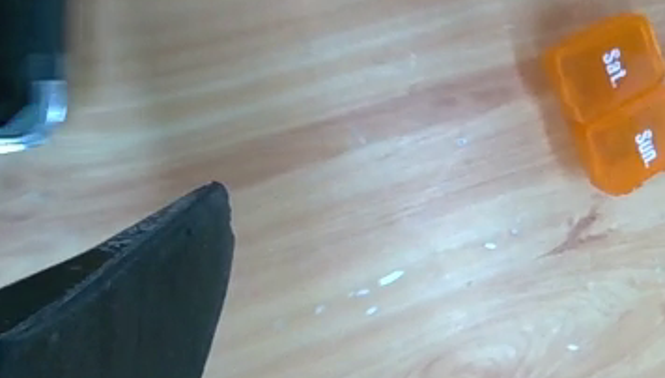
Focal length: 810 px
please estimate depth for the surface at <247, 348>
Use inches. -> Roughly 11.3 inches.
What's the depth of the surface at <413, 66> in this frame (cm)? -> Roughly 28.1 centimeters.
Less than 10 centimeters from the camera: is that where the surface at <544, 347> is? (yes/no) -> No.
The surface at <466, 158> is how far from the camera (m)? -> Roughly 0.290 meters.
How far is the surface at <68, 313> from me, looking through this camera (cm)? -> Roughly 9.6 centimeters.
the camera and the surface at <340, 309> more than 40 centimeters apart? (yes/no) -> No.
